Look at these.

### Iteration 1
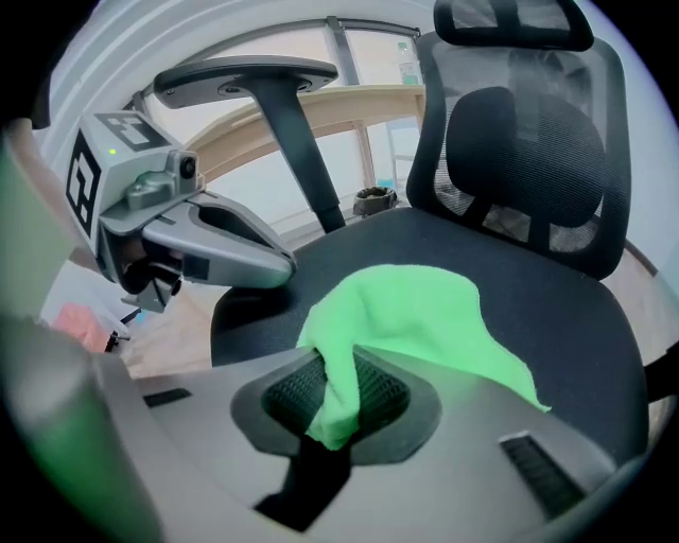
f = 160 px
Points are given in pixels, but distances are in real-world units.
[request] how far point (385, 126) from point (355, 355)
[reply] 1523 mm
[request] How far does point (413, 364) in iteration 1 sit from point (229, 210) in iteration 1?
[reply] 167 mm
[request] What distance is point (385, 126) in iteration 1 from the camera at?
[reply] 1002 mm

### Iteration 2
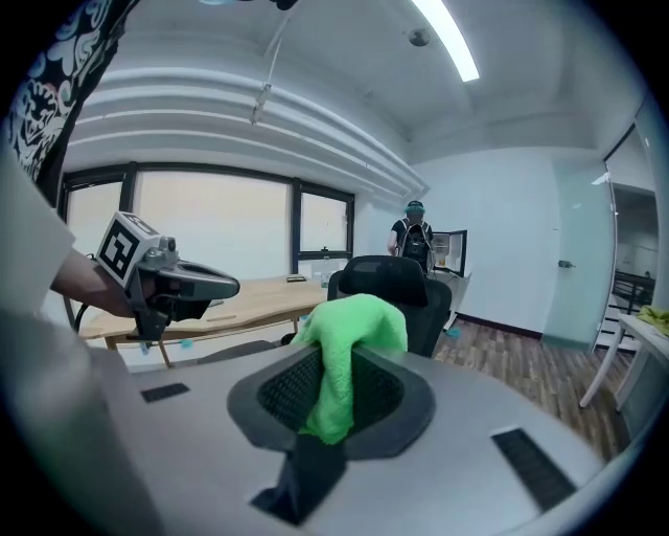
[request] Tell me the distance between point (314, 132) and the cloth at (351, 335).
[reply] 1659 mm
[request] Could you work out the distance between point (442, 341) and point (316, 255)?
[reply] 1941 mm
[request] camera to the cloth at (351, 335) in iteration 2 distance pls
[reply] 91 mm
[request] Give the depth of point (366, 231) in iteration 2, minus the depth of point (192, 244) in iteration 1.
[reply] 2218 mm
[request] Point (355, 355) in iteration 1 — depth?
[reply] 92 mm
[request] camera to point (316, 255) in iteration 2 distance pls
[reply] 2068 mm
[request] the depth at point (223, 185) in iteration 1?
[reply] 1062 mm
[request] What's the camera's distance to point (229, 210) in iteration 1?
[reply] 112 mm
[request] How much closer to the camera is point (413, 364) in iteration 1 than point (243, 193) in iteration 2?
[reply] 1348 mm
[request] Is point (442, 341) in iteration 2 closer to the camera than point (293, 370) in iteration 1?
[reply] no
